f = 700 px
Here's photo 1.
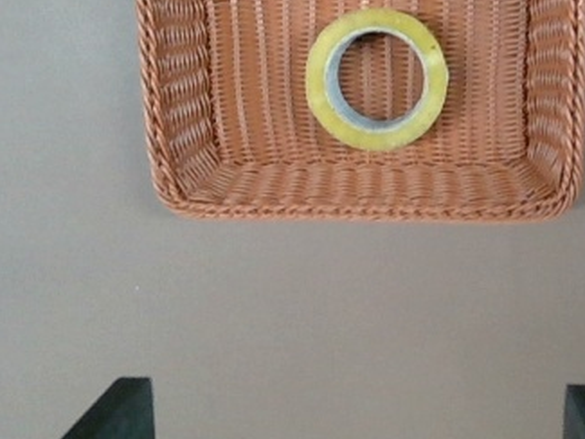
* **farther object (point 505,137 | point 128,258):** Point 128,258
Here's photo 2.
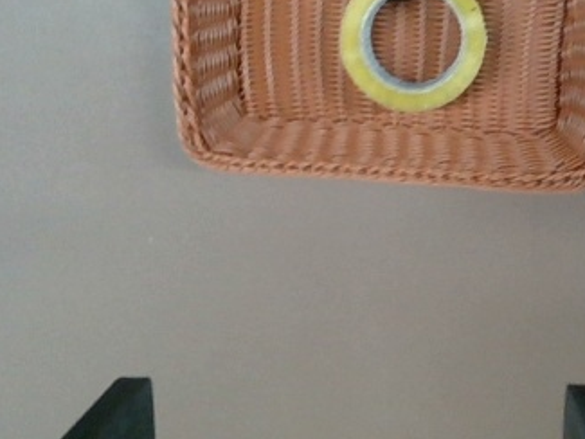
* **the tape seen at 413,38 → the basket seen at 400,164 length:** 0.109 m
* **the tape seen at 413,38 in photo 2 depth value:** 0.568 m
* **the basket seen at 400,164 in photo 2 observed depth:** 0.553 m
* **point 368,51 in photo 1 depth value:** 0.581 m
